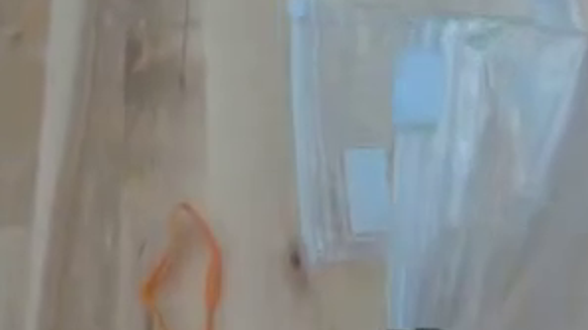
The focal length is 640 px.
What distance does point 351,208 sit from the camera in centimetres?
30.6

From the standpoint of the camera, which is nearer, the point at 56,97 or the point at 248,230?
the point at 248,230

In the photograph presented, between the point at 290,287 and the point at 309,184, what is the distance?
5.3 cm

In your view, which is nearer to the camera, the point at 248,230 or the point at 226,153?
the point at 248,230

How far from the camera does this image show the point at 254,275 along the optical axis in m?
0.295

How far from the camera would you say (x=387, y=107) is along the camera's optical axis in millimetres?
331

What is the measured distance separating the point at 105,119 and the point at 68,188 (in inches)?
1.66

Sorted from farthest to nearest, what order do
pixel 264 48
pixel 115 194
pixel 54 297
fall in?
pixel 264 48, pixel 115 194, pixel 54 297

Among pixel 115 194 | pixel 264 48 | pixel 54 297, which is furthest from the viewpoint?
pixel 264 48

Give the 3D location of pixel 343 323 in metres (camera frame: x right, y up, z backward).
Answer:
(0.022, -0.070, -0.279)

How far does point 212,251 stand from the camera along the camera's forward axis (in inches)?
11.95

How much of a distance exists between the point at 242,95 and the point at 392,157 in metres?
0.087

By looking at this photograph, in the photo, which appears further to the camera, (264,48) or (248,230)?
(264,48)

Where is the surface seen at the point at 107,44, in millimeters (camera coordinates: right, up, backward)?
(-101, 65, -372)

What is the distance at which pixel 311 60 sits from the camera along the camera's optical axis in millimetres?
351

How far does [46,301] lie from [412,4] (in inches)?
9.53

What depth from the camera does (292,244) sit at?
30.0 centimetres

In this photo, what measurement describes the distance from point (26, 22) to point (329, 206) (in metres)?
0.210

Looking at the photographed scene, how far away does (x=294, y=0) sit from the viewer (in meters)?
0.372

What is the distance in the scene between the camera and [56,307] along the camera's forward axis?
300 millimetres

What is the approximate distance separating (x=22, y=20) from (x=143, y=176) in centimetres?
13.1

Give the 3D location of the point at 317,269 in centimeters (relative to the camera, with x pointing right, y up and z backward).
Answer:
(1.1, -4.9, -29.3)

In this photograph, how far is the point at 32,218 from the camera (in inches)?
12.78
